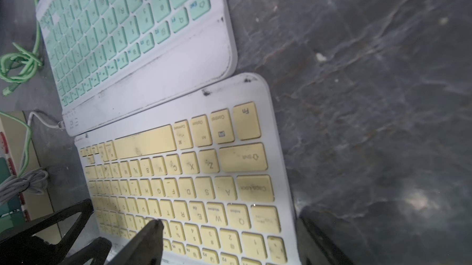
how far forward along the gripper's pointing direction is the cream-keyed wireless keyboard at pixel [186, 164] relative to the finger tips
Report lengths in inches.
around 1.5 in
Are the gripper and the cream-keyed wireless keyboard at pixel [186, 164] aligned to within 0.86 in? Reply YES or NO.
NO
